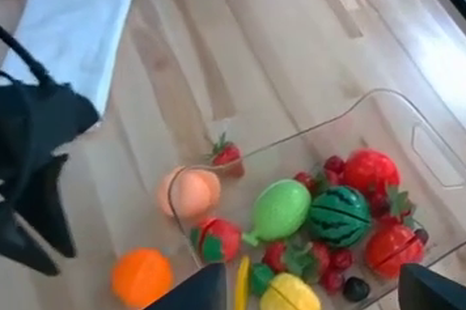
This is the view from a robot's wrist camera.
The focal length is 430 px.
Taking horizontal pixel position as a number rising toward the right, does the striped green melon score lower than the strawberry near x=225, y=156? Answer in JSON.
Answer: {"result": "no"}
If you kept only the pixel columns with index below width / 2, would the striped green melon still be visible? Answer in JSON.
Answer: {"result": "no"}
